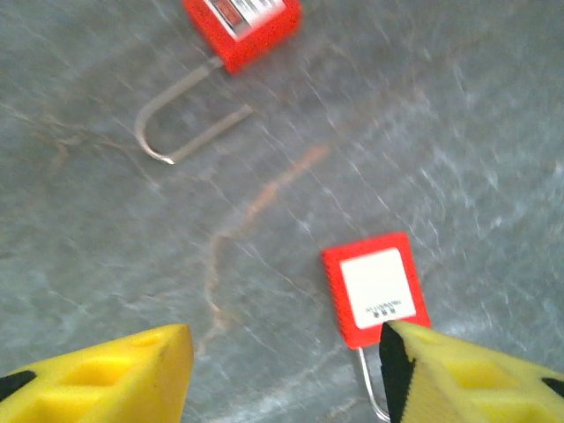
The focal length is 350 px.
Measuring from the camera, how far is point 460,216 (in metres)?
0.177

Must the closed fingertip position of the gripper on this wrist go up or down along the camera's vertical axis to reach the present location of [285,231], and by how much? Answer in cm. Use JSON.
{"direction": "up", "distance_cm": 2.5}

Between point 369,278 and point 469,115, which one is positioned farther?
point 469,115

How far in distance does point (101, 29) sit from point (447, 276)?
222mm

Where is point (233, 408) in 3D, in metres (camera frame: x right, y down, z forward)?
(-0.022, 0.096, 0.169)

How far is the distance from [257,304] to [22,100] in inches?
6.40

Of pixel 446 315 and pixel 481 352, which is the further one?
pixel 446 315

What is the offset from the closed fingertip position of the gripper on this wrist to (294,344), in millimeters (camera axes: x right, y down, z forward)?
(7, 31, 78)

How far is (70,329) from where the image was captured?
0.562 ft

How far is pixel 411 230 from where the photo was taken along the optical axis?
176mm

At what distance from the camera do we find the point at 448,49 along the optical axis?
18.4 centimetres

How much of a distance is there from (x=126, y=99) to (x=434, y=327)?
7.73 inches

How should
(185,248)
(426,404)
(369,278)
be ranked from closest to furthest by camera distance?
(426,404) → (369,278) → (185,248)

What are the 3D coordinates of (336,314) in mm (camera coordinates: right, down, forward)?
(29, 51, 173)

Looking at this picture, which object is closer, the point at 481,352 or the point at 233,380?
the point at 481,352

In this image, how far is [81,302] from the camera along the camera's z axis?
0.565 feet

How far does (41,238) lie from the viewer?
0.573ft

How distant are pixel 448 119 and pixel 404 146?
0.092 feet

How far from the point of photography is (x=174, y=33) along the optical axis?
0.602ft

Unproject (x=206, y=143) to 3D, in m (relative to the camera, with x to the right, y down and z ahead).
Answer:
(-0.037, -0.036, 0.179)

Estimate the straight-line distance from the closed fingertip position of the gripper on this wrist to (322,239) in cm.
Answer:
8.7

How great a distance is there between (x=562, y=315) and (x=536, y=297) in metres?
0.015

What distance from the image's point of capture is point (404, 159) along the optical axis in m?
0.179

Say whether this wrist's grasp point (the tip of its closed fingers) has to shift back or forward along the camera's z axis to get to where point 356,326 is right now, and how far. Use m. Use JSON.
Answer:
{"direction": "forward", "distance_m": 0.060}

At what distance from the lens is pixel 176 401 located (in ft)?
0.283

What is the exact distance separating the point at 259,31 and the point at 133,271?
0.133 m

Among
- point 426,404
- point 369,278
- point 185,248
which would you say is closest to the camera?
point 426,404
